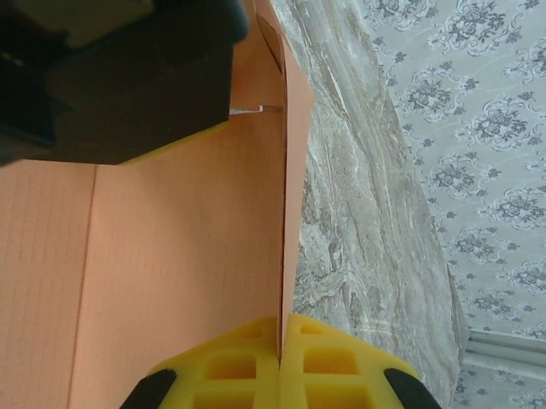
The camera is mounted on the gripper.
**depth check: the point at (66, 348) beyond the point at (320, 145)?**
no

**Is the point at (464, 91) farther from the camera than the point at (122, 302), or is it the other way around?**
point at (464, 91)

**Tell me which of the point at (503, 276) and the point at (479, 77) sits nearer to the lens.**
point at (479, 77)

**Could you estimate how far the point at (478, 152) is from the camera, in cm? Just the number.**
41.2

**The point at (503, 276) from the point at (464, 91), distance, in cm? Just the number.**
28.3

